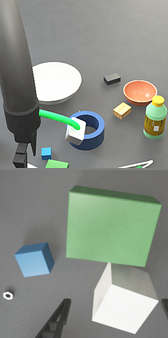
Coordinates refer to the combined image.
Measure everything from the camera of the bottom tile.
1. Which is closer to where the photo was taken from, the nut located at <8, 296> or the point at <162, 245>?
The point at <162, 245> sits closer.
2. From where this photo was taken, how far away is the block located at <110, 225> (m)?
0.140 m or so.
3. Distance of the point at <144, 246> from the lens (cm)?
It's about 14.5 cm away.
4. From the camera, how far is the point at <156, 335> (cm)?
Somewhere near 23.6 cm.
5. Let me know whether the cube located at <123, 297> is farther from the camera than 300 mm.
No
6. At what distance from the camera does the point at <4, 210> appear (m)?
0.179 m, roughly.
